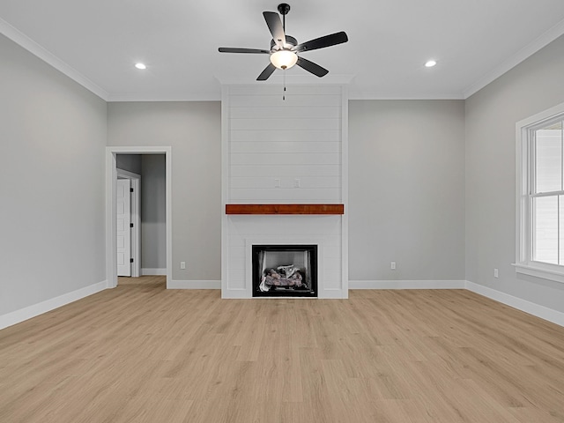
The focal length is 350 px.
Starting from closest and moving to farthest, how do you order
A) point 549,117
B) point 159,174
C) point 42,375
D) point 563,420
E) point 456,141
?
point 563,420
point 42,375
point 549,117
point 456,141
point 159,174

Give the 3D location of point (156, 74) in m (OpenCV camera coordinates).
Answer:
(-1.65, -1.80, 4.53)

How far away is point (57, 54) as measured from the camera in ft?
12.9

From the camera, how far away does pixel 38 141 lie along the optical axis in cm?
384

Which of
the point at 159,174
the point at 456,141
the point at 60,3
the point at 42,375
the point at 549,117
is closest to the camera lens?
the point at 42,375

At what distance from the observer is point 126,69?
172 inches

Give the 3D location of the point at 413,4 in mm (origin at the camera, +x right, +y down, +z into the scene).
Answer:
(1158, -1816, 3037)

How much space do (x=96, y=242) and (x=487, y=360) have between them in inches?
194

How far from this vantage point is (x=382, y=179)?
525cm

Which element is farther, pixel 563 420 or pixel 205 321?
pixel 205 321

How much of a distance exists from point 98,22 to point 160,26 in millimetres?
568

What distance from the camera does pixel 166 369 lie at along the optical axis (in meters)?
2.47

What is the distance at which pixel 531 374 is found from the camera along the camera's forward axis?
2.38 metres

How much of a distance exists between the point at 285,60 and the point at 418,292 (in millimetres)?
3723

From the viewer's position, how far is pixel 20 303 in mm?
3561

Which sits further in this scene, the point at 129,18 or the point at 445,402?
the point at 129,18

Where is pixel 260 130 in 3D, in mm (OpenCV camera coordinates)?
(-297, -1107, 4746)

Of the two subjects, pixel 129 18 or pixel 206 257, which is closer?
pixel 129 18

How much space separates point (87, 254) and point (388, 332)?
4040 mm

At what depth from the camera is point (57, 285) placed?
416cm

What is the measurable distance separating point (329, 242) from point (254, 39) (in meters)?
2.65

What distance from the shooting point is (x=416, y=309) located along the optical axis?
13.3 ft

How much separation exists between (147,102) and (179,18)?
235 centimetres
